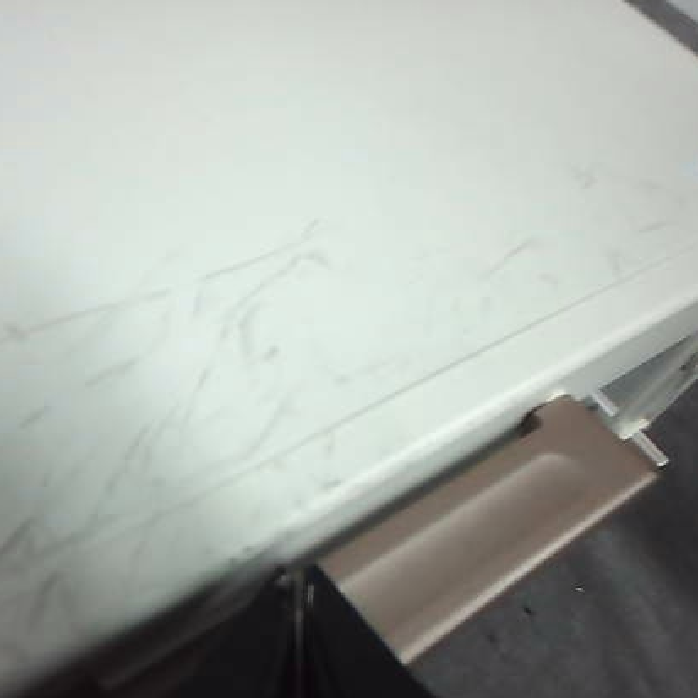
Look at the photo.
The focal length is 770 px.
Relative to the gripper, the handle is on the right.
Measured along the approach axis, the fingertips are short of the handle by 0.028 m.
